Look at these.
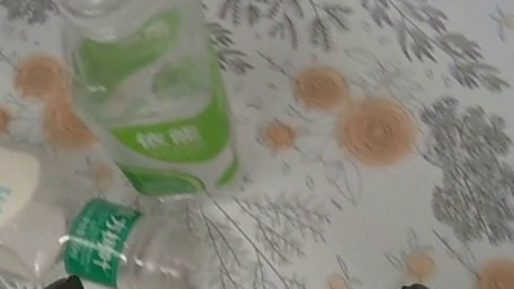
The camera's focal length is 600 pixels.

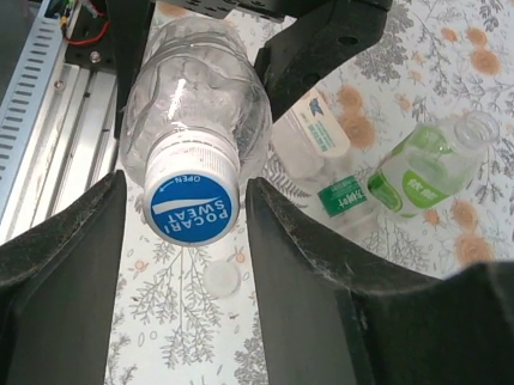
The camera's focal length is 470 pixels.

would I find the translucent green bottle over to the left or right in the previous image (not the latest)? left
